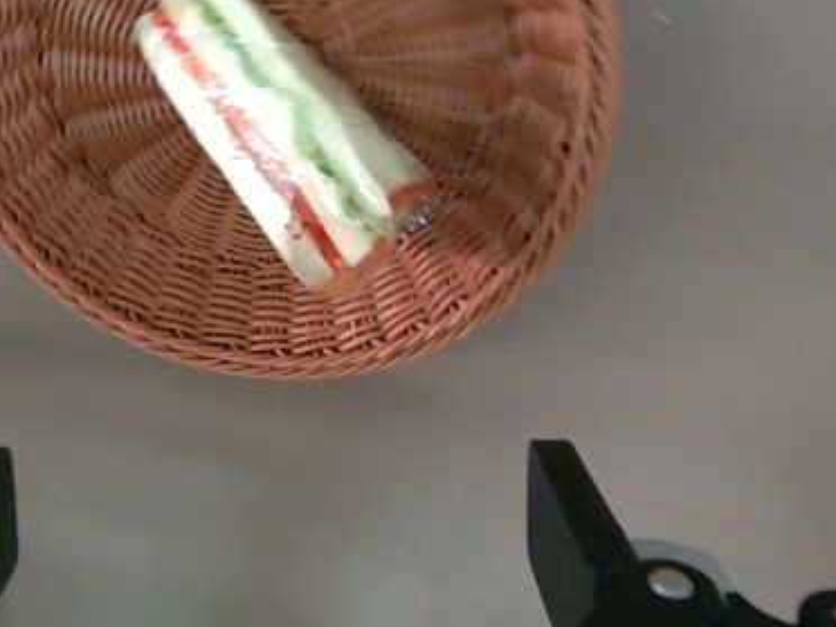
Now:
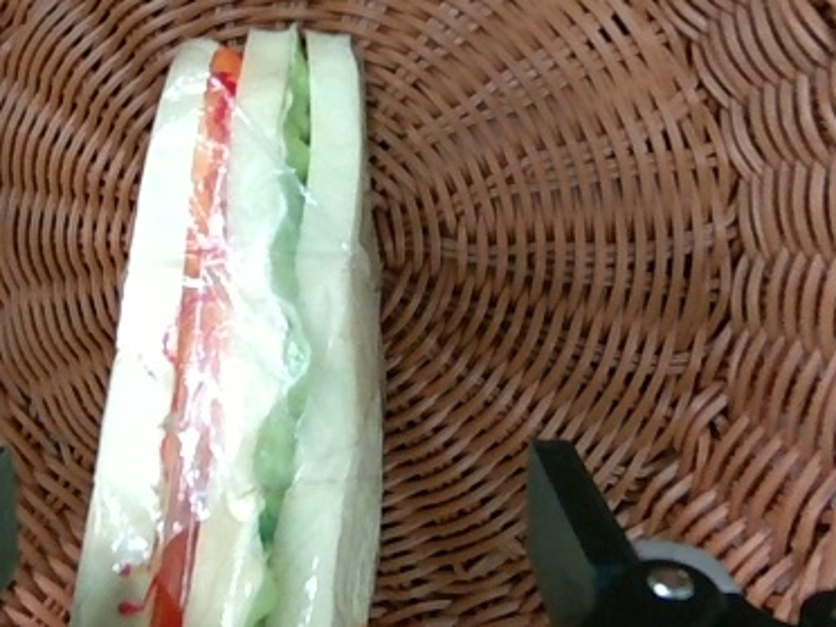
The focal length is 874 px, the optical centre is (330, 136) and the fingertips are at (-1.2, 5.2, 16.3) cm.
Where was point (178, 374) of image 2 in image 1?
[248, 150]
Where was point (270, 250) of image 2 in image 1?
[243, 74]
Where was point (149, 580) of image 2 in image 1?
[297, 222]
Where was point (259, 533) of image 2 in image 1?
[322, 173]
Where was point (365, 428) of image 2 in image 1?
[337, 107]
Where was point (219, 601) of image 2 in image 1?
[325, 205]
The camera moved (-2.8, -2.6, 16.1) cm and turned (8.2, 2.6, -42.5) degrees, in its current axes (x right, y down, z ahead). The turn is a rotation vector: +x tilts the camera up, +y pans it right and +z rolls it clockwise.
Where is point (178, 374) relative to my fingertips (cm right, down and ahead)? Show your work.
Same point in image 1: (248, 150)
Lens distortion: small
Without the rotation = (248, 150) rotated by (-8.2, -2.6, 42.5) degrees = (178, 191)
Disparity in y = 191 − 374 = -183 px
Pixels from centre = 191 − 136 = 55 px
Depth = (focal length × move down − pixels from centre × move ahead) / disparity = (874 × (-2.6) − 55 × 16.1) / (-183) = (-2272.4 − 885.5) / (-183) = -3157.9 / (-183) = 17.3 cm
Right of the camera = (x − centre x) × depth / focal length = (178 − 330) × 17.3 / 874 = -3.0 cm
Down from the camera = (y − centre y) × depth / focal length = (374 − 136) × 17.3 / 874 = 4.7 cm
From the fingertips = (right, down, depth) − fingertips = (-3.0, 4.7, 17.3) − (-1.2, 5.2, 16.3) = (-1.8, -0.5, 1.0) cm
If I closed now, would that point be between the fingertips? maybe
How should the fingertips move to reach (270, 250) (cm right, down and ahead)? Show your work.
Same point in image 1: (243, 74)
Lens distortion: small
Without the rotation = (243, 74) rotated by (-8.2, -2.6, 42.5) degrees = (227, 132)
Disparity in y = 132 − 250 = -118 px
Pixels from centre = 132 − 136 = -4 px
Depth = (focal length × move down − pixels from centre × move ahead) / disparity = (874 × (-2.6) − (-4) × 16.1) / (-118) = (-2272.4 − (-64.4)) / (-118) = -2208 / (-118) = 18.7 cm
Right of the camera = (x − centre x) × depth / focal length = (270 − 330) × 18.7 / 874 = -1.3 cm
Down from the camera = (y − centre y) × depth / focal length = (250 − 136) × 18.7 / 874 = 2.4 cm
From the fingertips = (right, down, depth) − fingertips = (-1.3, 2.4, 18.7) − (-1.2, 5.2, 16.3) = (-0.1, -2.8, 2.4) cm
If I closed now, would that point be between the fingertips? no
